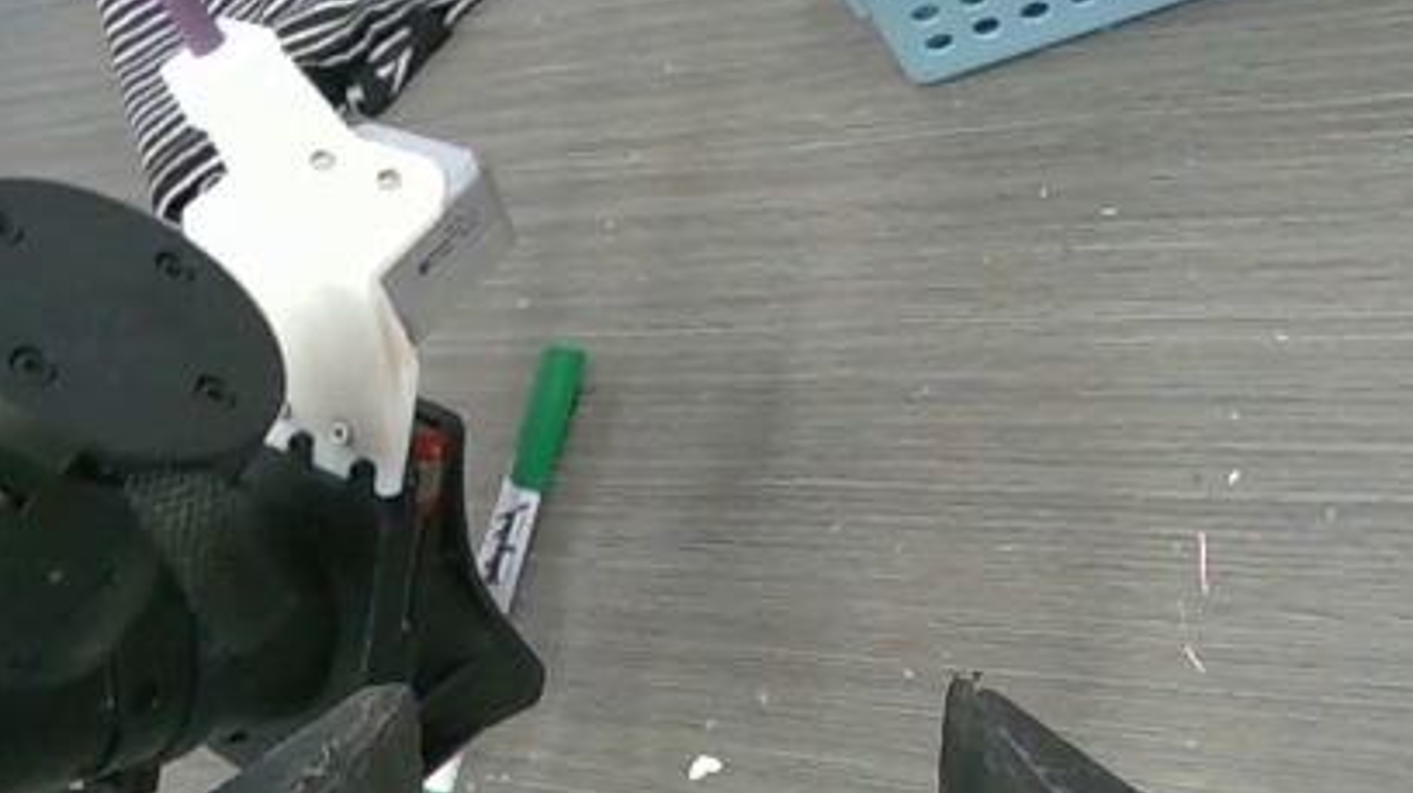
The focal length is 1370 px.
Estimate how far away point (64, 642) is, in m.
0.214
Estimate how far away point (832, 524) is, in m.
0.412
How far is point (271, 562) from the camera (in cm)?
28.0
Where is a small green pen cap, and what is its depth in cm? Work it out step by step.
Pixel: (555, 389)
Edges: (528, 485), (567, 349)
Span in the image = sqrt((567 - 528)^2 + (485 - 349)^2) = 141 px
Real span ≈ 4.8 cm
Depth = focal length * real span / span in the image = 1370 * 4.8 / 141 = 46.6 cm
